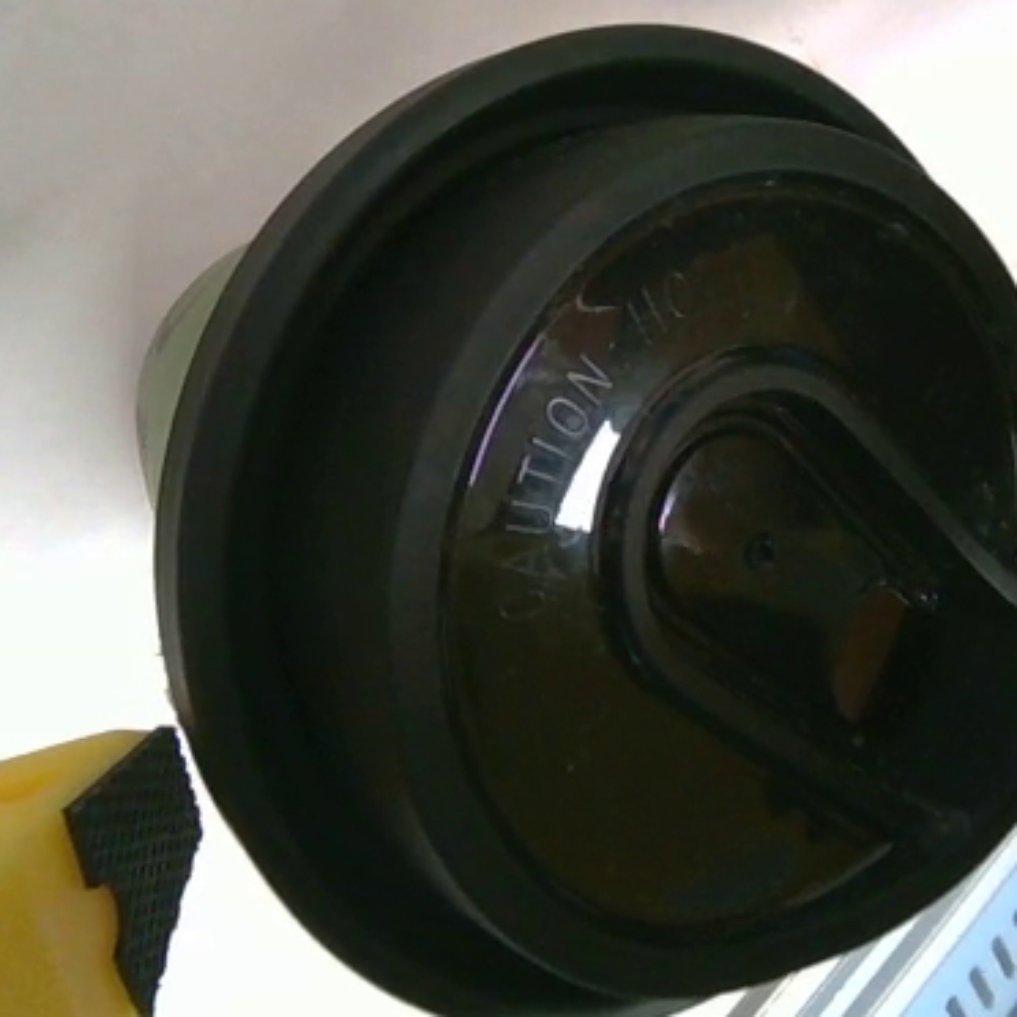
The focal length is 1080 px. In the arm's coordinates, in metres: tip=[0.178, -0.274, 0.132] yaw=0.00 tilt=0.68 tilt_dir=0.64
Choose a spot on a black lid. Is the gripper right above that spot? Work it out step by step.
Black lid: at (635, 578)
Where the gripper would land: (626, 781)
Gap right in the picture ≈ -0.003 m
Gap up in the picture ≈ 0.020 m
Picture right, in the arm's axes = (cos(yaw), sin(yaw)) = (cos(0.00), sin(0.00)) = (1.000, 0.000)
Picture up, in the arm's axes = (-sin(yaw), cos(yaw)) = (0.000, 1.000)
Move = gap right × picture right + gap up × picture up = -0.003 × (1.000, 0.000) + 0.020 × (0.000, 1.000) = (-0.003, 0.020) m
New position = tip + move = (0.178, -0.274) + (-0.003, 0.020) = (0.175, -0.254) m
Distance to move = √((-0.003)² + 0.020²) = 0.02022 m
Lined up (within 0.02 m)? 0.02022 ≥ 0.02, so no
